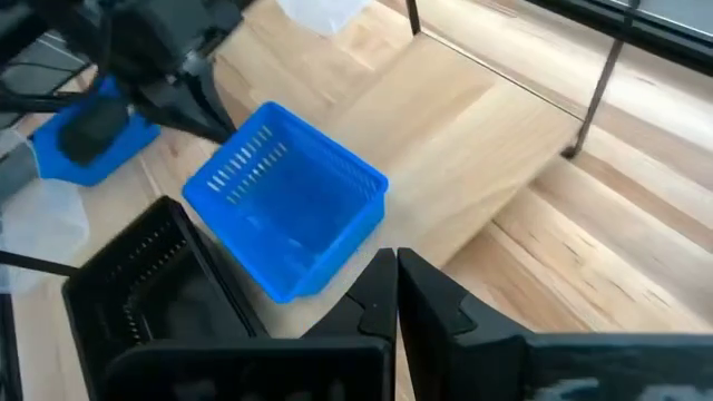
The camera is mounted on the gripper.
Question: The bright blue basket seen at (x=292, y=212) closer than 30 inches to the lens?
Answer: yes

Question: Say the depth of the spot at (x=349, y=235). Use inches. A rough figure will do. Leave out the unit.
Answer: 11

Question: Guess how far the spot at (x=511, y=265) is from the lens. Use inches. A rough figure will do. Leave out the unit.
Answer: 12

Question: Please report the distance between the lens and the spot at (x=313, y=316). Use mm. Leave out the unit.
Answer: 292

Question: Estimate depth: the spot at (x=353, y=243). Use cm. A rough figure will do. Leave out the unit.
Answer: 29

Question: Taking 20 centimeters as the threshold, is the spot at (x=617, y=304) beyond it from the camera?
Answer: yes

